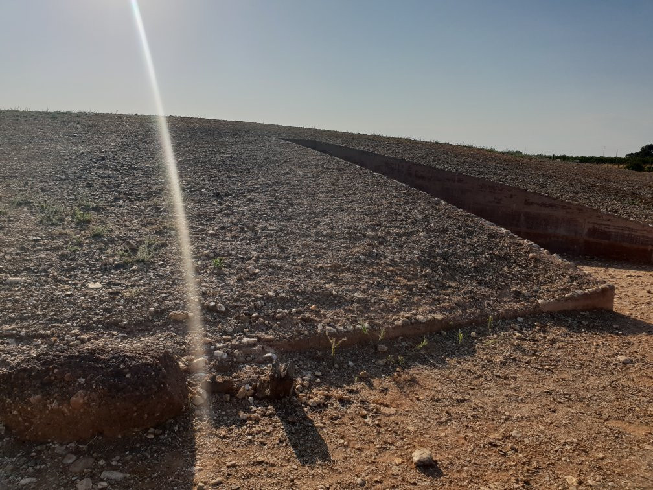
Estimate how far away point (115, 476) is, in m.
2.695
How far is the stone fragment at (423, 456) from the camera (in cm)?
303.9
